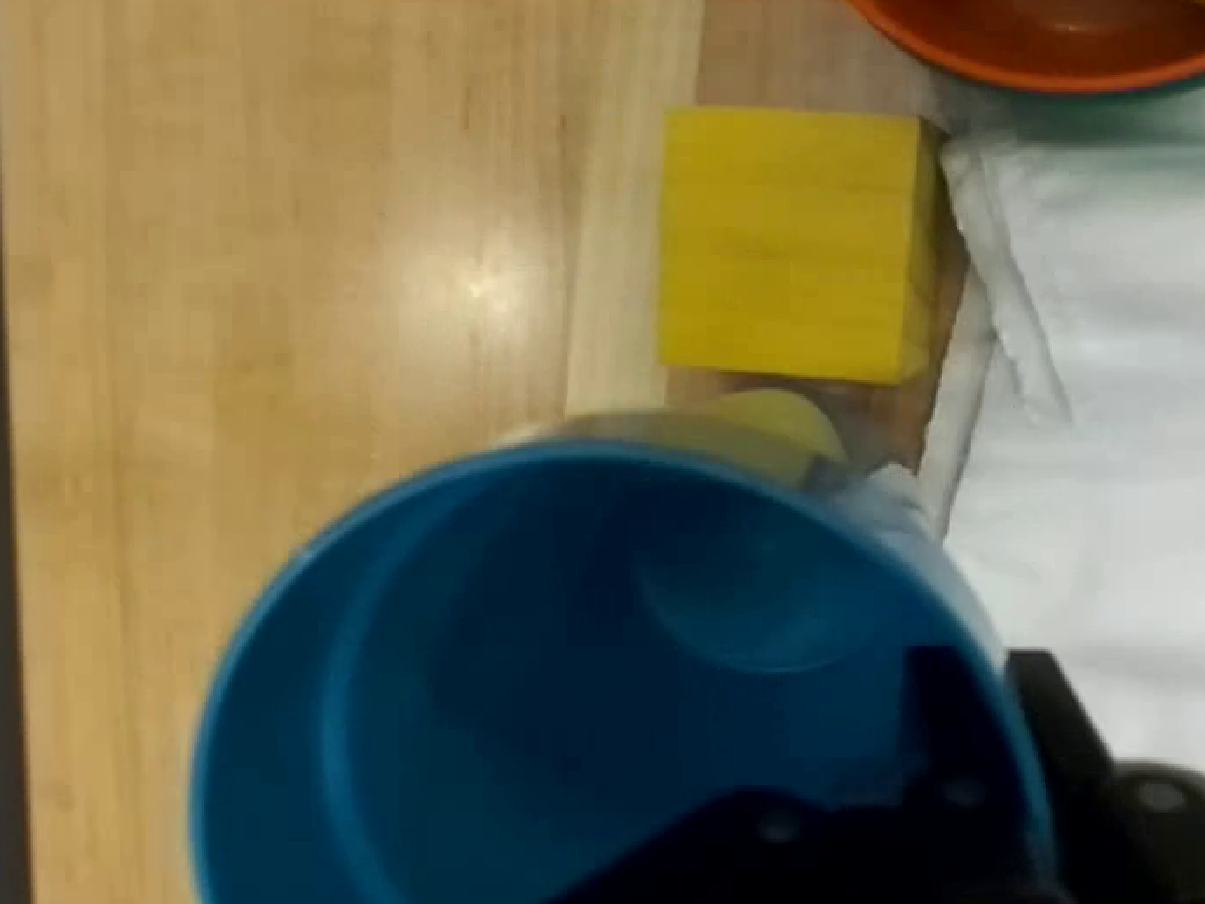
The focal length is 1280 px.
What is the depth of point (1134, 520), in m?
0.291
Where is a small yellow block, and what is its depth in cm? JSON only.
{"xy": [789, 248], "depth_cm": 25.0}
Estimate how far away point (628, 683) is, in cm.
23.4
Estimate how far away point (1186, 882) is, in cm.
11.0
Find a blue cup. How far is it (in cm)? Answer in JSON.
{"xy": [569, 674], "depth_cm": 22.1}
